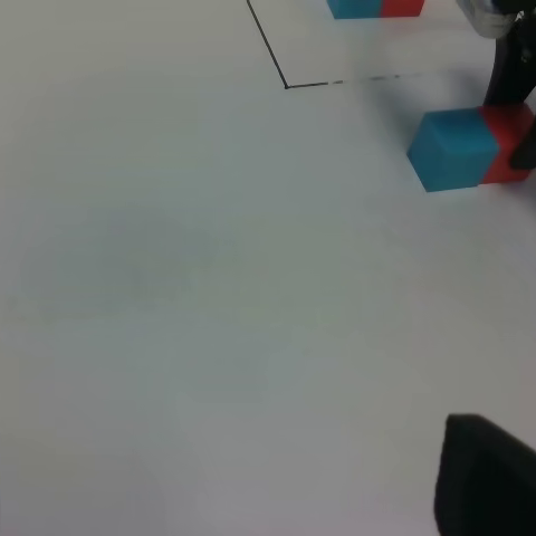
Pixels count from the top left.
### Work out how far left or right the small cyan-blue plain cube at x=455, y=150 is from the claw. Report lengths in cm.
16.1 centimetres to the right

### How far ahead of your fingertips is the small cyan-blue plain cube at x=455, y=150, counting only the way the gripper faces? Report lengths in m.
0.335 metres

